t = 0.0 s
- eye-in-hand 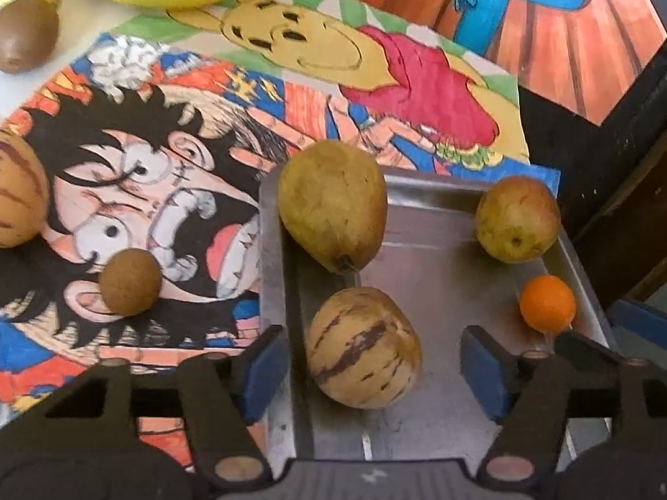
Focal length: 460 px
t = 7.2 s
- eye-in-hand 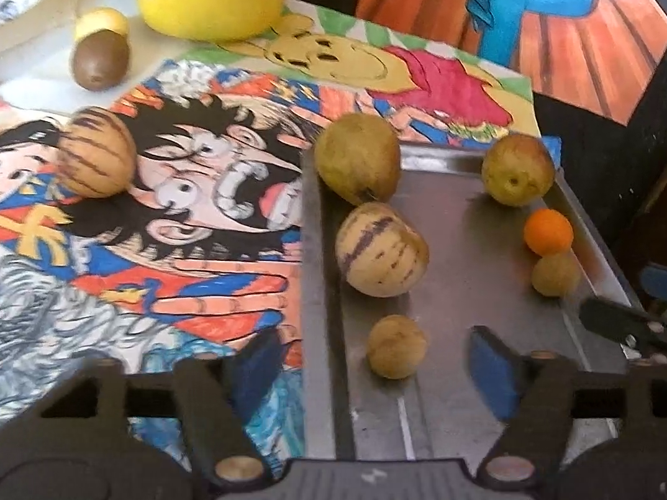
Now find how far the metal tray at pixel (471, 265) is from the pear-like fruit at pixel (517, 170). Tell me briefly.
About 7 cm apart.
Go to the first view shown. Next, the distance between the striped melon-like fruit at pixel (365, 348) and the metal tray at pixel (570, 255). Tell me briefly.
Close to 19 cm.
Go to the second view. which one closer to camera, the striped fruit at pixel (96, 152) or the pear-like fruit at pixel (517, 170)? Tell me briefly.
Closer: the striped fruit
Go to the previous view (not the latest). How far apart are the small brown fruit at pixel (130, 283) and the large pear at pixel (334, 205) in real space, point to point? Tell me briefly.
The distance is about 10 cm.
